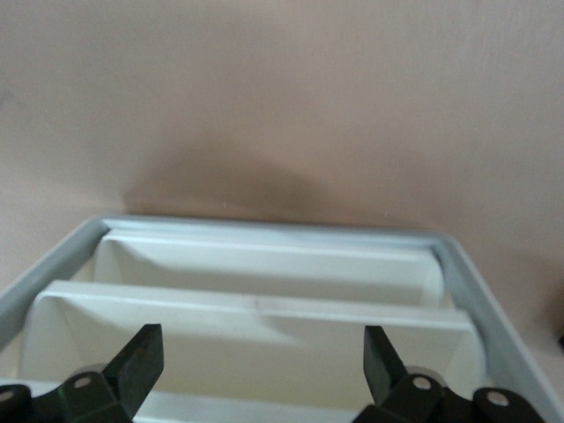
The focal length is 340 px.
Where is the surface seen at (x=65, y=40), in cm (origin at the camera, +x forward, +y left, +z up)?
(22.2, 14.4, 11.5)

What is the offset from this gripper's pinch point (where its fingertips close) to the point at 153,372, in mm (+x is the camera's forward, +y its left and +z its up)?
(-22, 45, -4)

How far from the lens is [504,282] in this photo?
0.890ft

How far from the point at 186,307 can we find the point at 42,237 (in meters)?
0.205

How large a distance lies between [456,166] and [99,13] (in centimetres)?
25.0

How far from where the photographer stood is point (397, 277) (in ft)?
0.816

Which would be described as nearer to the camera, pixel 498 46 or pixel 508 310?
pixel 498 46

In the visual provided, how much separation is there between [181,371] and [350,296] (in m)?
0.131

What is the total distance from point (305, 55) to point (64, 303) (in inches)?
8.21

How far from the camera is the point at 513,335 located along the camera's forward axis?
0.169 m

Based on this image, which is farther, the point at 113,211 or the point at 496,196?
the point at 113,211

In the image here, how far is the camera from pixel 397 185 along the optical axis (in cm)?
24.2

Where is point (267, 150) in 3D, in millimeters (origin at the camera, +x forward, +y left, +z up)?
(242, 12, 46)

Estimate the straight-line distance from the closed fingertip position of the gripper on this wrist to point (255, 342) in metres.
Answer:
0.040

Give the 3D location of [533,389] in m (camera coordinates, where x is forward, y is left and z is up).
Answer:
(0.145, -0.106, -0.074)

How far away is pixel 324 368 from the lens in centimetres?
20.6

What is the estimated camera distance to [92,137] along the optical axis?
25.4cm

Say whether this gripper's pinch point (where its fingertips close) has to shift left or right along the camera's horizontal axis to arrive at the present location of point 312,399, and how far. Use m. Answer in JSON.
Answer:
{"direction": "right", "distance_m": 0.028}

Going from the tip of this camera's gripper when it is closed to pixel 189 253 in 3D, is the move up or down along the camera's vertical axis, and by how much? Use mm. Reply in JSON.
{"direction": "up", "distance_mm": 33}

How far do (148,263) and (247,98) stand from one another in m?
0.151

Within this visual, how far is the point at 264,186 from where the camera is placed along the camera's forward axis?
0.256 metres

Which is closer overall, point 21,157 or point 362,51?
point 362,51

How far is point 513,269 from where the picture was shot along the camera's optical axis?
0.866 ft

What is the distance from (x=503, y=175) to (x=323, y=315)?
0.156 metres

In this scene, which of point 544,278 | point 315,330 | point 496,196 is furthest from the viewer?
point 544,278

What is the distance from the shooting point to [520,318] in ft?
0.939

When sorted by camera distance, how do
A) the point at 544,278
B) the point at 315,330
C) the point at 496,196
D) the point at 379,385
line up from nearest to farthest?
the point at 379,385 → the point at 315,330 → the point at 496,196 → the point at 544,278
